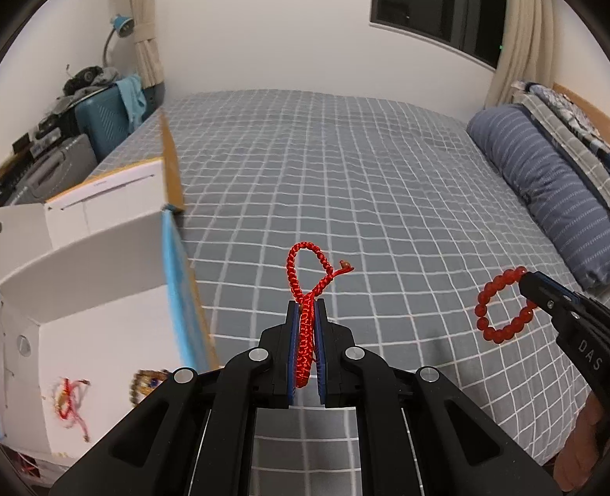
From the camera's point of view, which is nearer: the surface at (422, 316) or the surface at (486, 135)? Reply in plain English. The surface at (422, 316) is nearer.
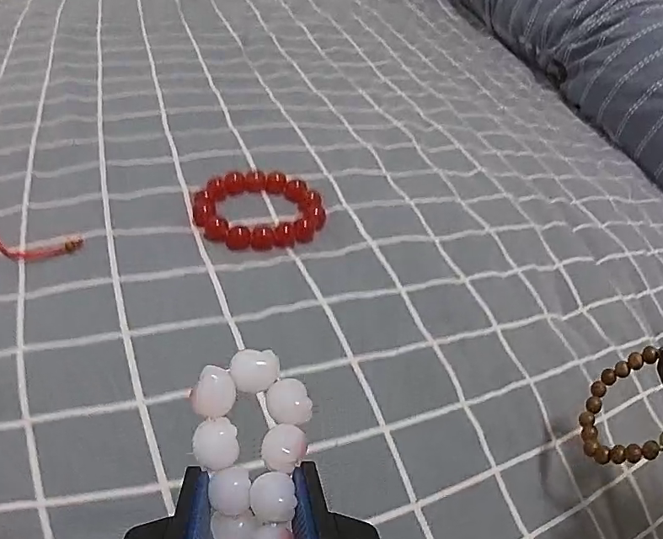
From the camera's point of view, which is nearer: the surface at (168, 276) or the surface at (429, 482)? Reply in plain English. The surface at (429, 482) is nearer.
